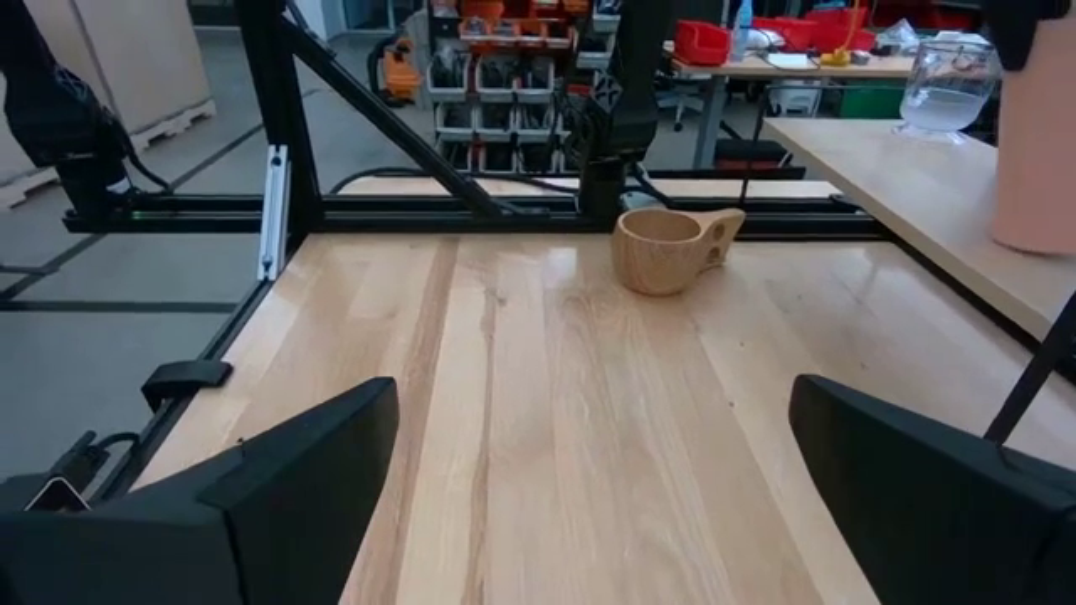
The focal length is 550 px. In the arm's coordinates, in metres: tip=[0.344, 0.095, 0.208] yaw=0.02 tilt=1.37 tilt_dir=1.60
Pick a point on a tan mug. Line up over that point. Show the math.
Tan mug: at (669, 244)
Where the gripper would land: below the image
Gap right in the image ≈ 0.109 m
Gap up in the image ≈ 0.388 m
Image right, in the arm's axes = (cos(yaw), sin(yaw)) = (cos(0.02), sin(0.02)) = (1.000, 0.020)
Image up, in the arm's axes = (-sin(yaw), cos(yaw)) = (-0.020, 1.000)
Move = gap right × image right + gap up × image up = 0.109 × (1.000, 0.020) + 0.388 × (-0.020, 1.000) = (0.101, 0.390) m
Target = tip + move = (0.344, 0.095) + (0.101, 0.390) = (0.445, 0.485) m
Length of the move = √(0.101² + 0.390²) = 0.403 m
Lined up already (within 0.02 m)? 0.403 ≥ 0.02, so no
